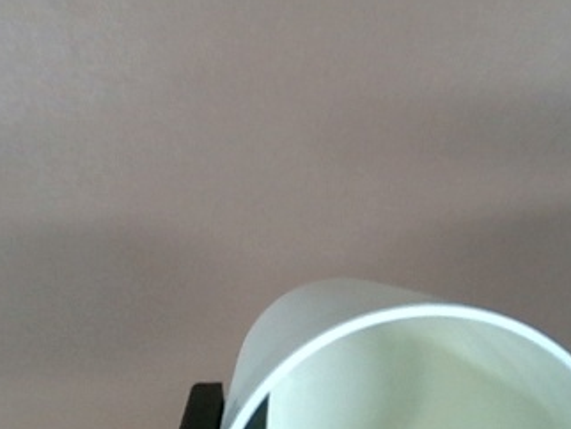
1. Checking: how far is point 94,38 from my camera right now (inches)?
12.3 inches.
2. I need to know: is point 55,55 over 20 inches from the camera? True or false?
False.
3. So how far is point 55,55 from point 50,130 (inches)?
1.4 inches.
